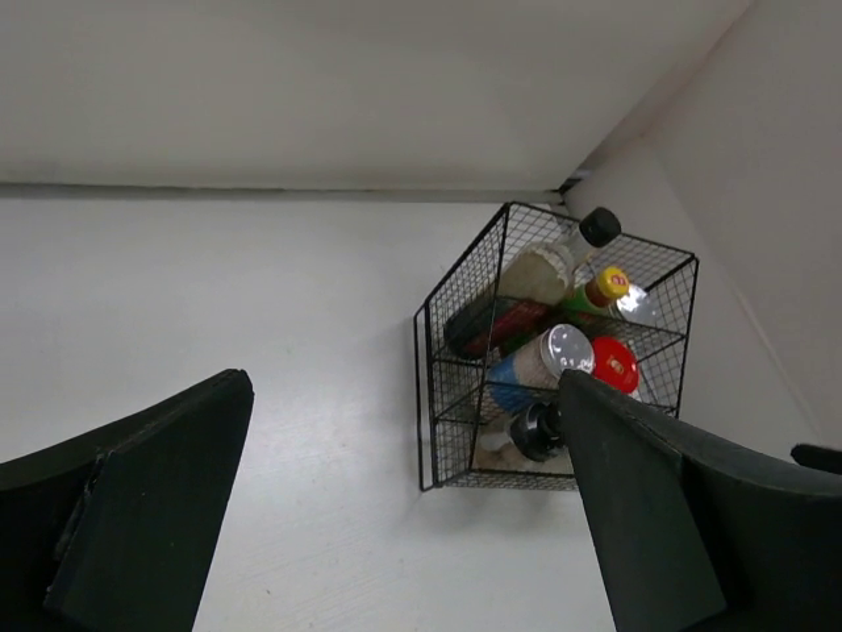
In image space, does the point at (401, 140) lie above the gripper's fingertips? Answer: yes
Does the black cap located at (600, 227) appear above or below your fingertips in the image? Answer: above
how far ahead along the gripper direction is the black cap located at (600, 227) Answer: 10.2 in
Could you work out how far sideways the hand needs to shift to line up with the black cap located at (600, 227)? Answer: 6.2 in right
